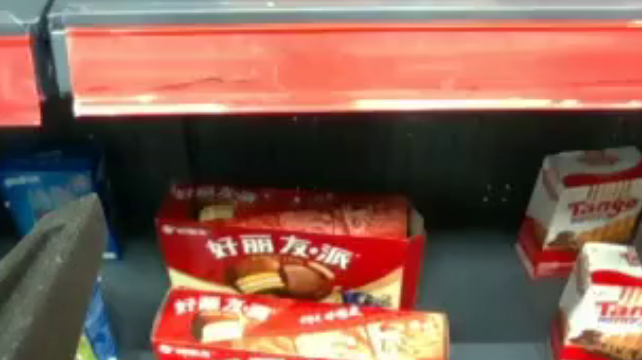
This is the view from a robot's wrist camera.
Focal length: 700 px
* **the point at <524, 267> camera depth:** 713 millimeters
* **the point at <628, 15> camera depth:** 359 millimeters
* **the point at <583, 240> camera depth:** 643 millimeters
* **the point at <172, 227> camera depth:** 589 millimeters
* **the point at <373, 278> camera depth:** 601 millimeters
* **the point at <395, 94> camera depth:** 367 millimeters
